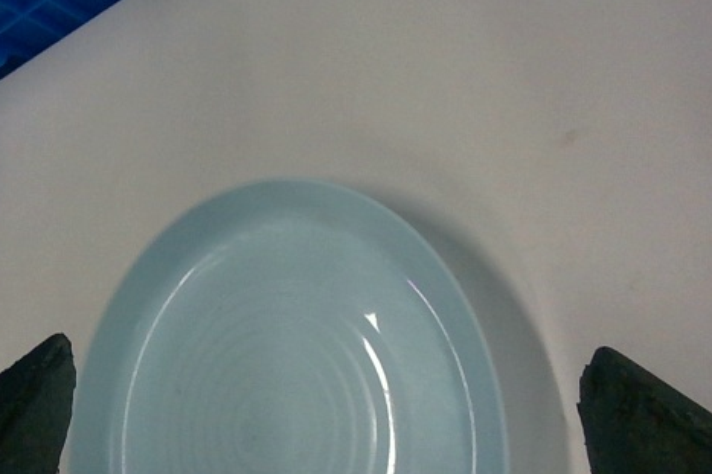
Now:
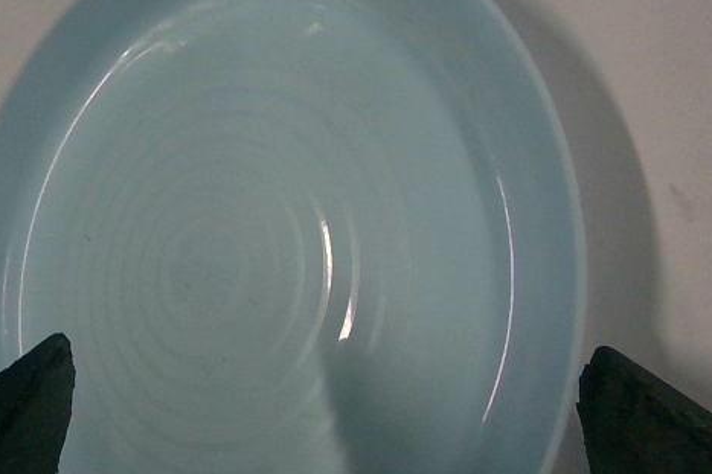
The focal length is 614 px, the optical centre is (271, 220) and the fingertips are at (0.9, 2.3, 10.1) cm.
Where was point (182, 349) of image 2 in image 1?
out of view
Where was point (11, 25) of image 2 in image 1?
[117, 204]
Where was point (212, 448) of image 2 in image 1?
out of view
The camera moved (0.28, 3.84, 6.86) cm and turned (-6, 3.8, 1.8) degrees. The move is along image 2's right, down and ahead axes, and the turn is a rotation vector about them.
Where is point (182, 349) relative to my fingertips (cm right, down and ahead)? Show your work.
Same point in image 1: out of view, so can't triangulate
Estimated depth ≈ 15.6 cm
Right of the camera = (x − centre x) × depth / focal length = (182 − 271) × 15.6 / 614 = -2.3 cm
Down from the camera = (y − centre y) × depth / focal length = (349 − 220) × 15.6 / 614 = 3.3 cm
From the fingertips = (right, down, depth) − fingertips = (-2.3, 3.3, 15.6) − (0.9, 2.3, 10.1) = (-3.2, 1.0, 5.5) cm
Between the fingers? no
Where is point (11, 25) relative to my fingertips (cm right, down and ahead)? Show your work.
Same point in image 1: (117, 204)
Lens distortion: small
Without the rotation = (117, 204) rotated by (6, -3.8, -1.8) degrees = (70, 144)
Disparity in y = 144 − 25 = 119 px
Pixels from centre = 144 − 220 = -76 px
Depth = (focal length × move down − pixels from centre × move ahead) / disparity = (614 × 3.84 − (-76) × 6.86) / 119 = (2357.76 − (-521.36)) / 119 = 2879.12 / 119 = 24.2 cm
Right of the camera = (x − centre x) × depth / focal length = (11 − 271) × 24.2 / 614 = -10.2 cm
Down from the camera = (y − centre y) × depth / focal length = (25 − 220) × 24.2 / 614 = -7.7 cm
From the fingertips = (right, down, depth) − fingertips = (-10.2, -7.7, 24.2) − (0.9, 2.3, 10.1) = (-11.1, -10.0, 14.1) cm
Between the fingers? no
